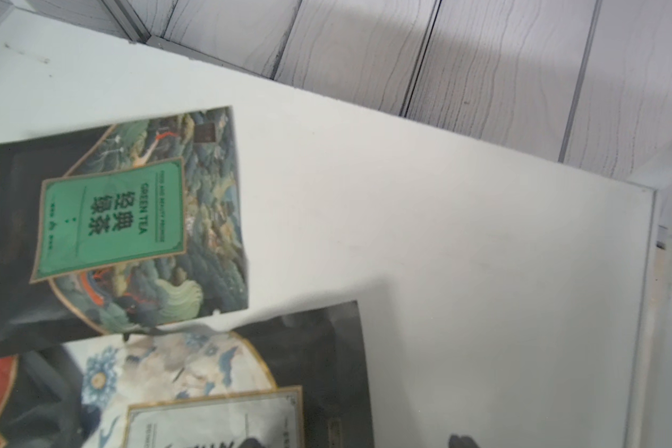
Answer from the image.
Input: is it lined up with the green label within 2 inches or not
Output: No
